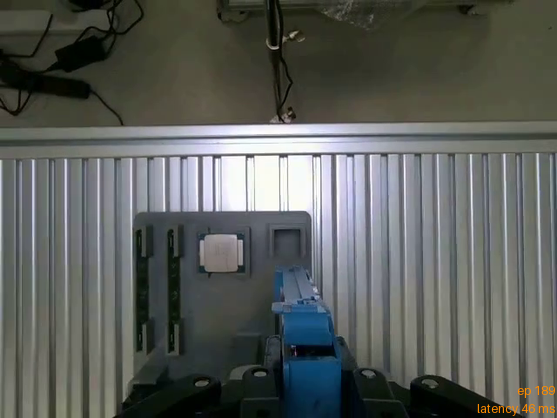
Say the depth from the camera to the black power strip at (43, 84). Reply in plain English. It's about 1.25 metres away.
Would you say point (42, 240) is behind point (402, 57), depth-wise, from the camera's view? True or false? false
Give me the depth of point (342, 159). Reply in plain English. About 0.40 metres.
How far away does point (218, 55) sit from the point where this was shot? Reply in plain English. About 1.26 metres from the camera.
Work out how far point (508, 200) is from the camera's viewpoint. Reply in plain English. I'd say 0.40 metres.
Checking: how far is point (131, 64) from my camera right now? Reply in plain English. Estimated at 1.26 metres.
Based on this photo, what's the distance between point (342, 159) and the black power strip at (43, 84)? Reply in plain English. Somewhere around 1.32 metres.
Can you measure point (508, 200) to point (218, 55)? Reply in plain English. approx 1.14 metres
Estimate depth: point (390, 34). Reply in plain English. It's roughly 1.23 metres from the lens.
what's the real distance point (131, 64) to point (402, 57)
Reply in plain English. It comes to 0.99 metres.
